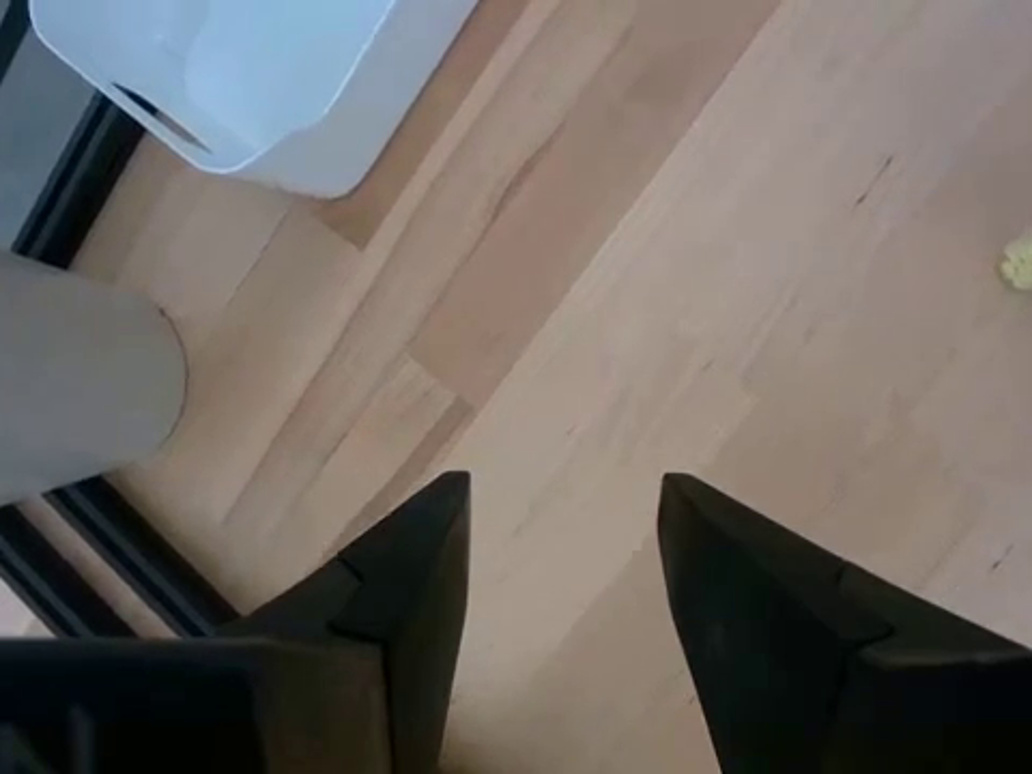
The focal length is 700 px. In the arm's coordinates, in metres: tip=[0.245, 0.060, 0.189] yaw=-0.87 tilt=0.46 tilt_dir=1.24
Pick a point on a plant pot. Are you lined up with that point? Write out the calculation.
Plant pot: pixel (29, 362)
Going straight down, the gripper lands at: (640, 457)
Gap right in the picture ≈ -0.228 m
Gap up in the picture ≈ 0.039 m
Picture right, in the arm's axes = (cos(yaw), sin(yaw)) = (cos(-0.87), sin(-0.87)) = (0.645, -0.764)
Picture up, in the arm's axes = (-sin(yaw), cos(yaw)) = (0.764, 0.645)
Move = gap right * picture right + gap up * picture up = -0.228 * (0.645, -0.764) + 0.039 * (0.764, 0.645) = (-0.117, 0.199) m
Target = tip + move = (0.245, 0.060) + (-0.117, 0.199) = (0.128, 0.259) m
Distance to move = sqrt((-0.117)^2 + 0.199^2) = 0.231 m
Lined up (within 0.02 m)? 0.231 >= 0.02, so no
